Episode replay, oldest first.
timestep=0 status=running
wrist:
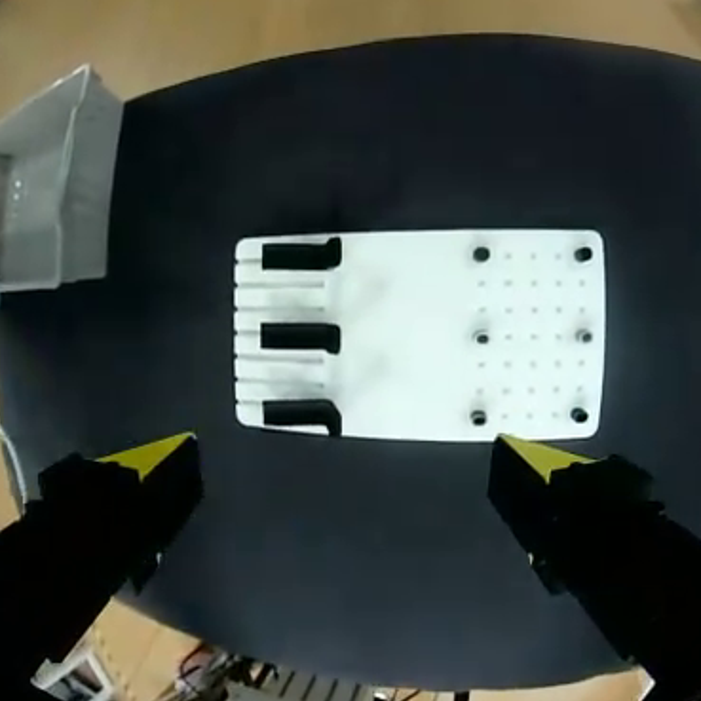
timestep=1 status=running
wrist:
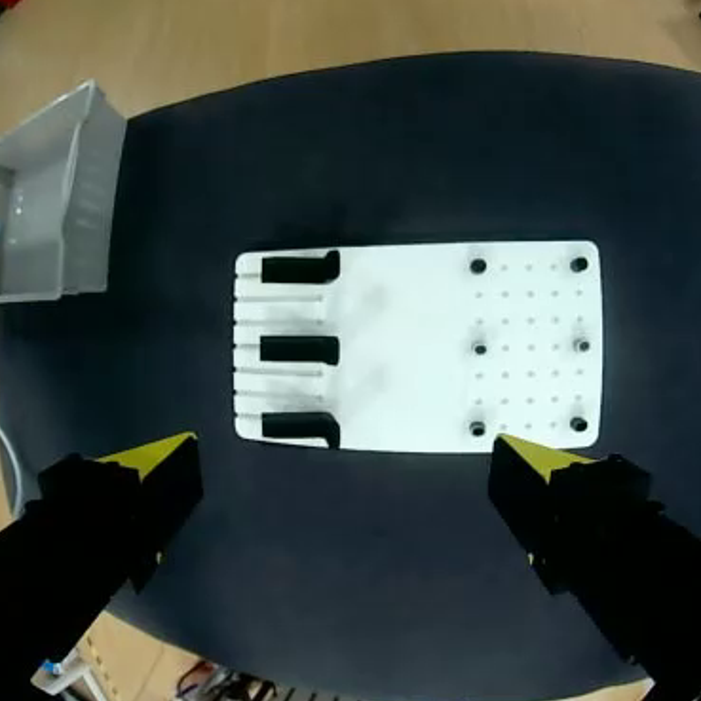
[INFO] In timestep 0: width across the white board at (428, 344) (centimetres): 15.9
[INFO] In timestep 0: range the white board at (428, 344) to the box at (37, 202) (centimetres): 54.6
